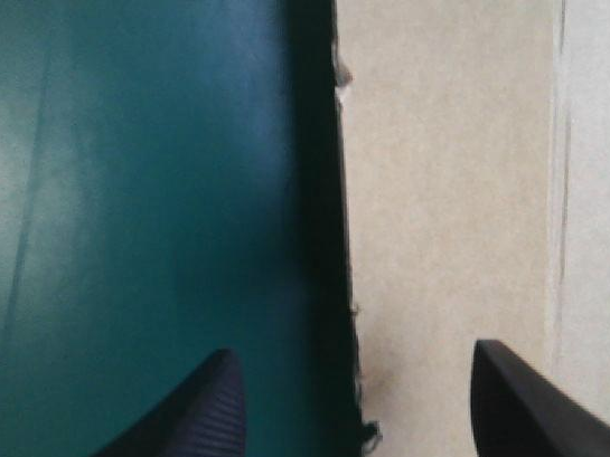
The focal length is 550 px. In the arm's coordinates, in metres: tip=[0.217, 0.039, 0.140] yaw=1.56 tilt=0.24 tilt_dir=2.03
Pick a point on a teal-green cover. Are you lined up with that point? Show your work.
Teal-green cover: at (131, 222)
Going straight down, the gripper lands at: (311, 285)
Gap right in the image ~ -0.053 m
Gap up in the image ~ 0.025 m
Image right, in the arm's axes = (cos(yaw), sin(yaw)) = (cos(1.56), sin(1.56)) = (0.011, 1.000)
Image up, in the arm's axes = (-sin(yaw), cos(yaw)) = (-1.000, 0.011)
Move = gap right * image right + gap up * image up = -0.053 * (0.011, 1.000) + 0.025 * (-1.000, 0.011) = (-0.026, -0.053) m
New position = tip + move = (0.217, 0.039) + (-0.026, -0.053) = (0.191, -0.014) m
Distance to move = sqrt((-0.026)**2 + (-0.053)**2) = 0.059 m
Lined up (within 0.02 m)? 0.059 >= 0.02, so no
